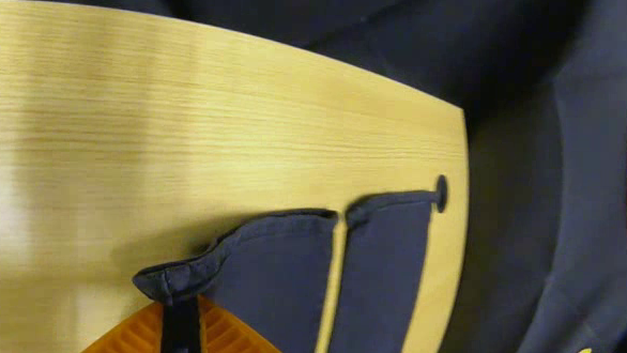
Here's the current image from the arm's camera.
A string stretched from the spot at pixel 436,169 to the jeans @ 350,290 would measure 23.6 cm.
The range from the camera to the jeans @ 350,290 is 31.0 cm.
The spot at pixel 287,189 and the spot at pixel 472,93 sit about 49.7 cm from each other.
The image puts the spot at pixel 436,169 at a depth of 45.8 cm.
